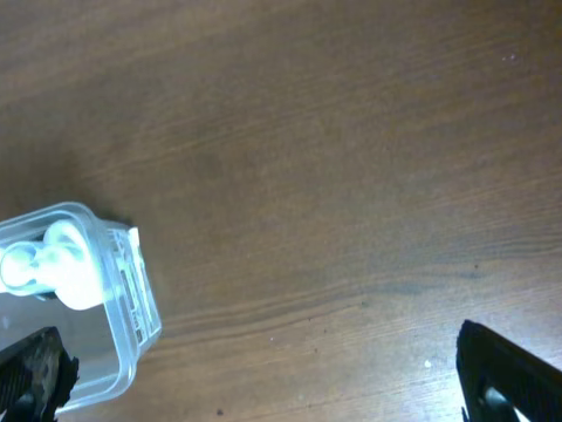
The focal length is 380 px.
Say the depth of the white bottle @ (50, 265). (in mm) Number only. 234
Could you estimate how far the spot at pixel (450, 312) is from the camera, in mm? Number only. 332
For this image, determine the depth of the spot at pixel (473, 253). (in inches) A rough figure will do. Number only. 13
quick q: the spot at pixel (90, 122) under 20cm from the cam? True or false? false
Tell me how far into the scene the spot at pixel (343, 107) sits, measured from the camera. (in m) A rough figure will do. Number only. 0.34
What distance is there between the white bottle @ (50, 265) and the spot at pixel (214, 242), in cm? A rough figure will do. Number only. 14
